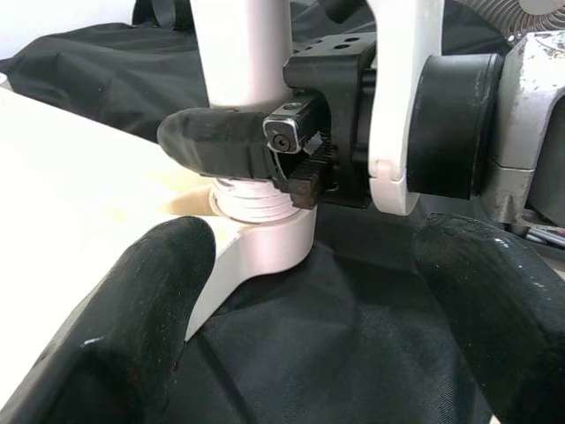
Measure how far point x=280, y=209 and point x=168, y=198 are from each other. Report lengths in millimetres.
68 millimetres
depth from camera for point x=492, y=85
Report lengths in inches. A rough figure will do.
4 inches
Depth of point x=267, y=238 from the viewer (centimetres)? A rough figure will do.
18 centimetres
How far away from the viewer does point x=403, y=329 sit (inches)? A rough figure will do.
6 inches
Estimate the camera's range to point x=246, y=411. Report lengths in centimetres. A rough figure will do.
14 centimetres
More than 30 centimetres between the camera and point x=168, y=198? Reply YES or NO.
NO
